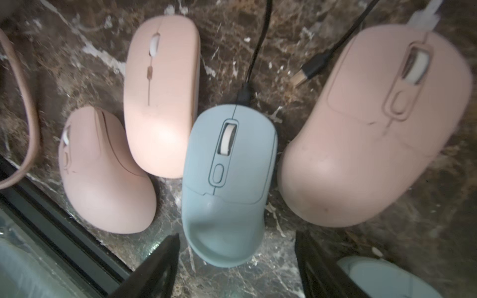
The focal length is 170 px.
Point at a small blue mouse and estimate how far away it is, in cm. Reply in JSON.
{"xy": [227, 181], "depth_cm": 9.4}
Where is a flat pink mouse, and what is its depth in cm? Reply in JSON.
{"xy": [163, 103], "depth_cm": 11.2}
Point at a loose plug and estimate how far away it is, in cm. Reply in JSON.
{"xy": [306, 71], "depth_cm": 10.6}
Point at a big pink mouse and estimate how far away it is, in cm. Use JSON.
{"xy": [374, 134], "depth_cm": 7.2}
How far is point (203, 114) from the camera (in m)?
0.112
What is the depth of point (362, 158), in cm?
7.5
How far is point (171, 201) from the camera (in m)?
0.147
